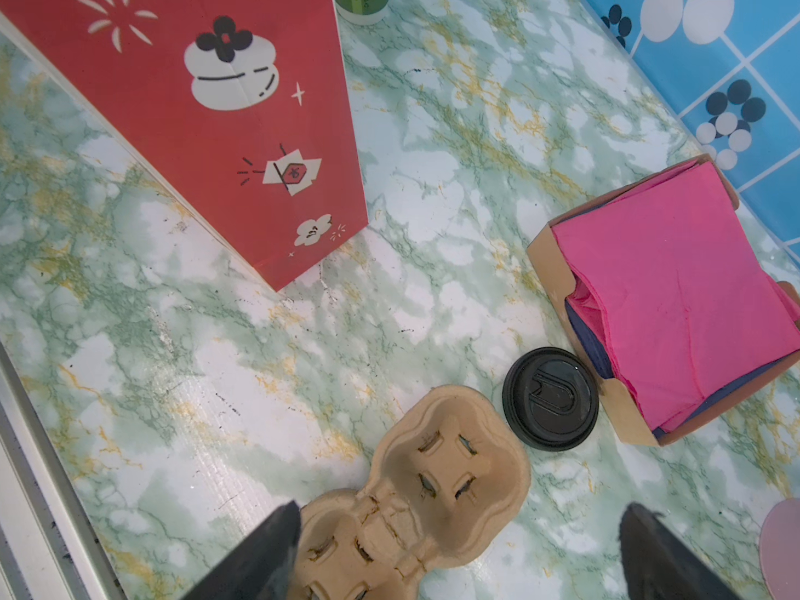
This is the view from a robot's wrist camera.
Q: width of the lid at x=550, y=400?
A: 0.089 m
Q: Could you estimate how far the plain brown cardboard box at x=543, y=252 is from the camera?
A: 0.363 m
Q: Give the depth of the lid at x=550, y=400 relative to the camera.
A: 0.338 m
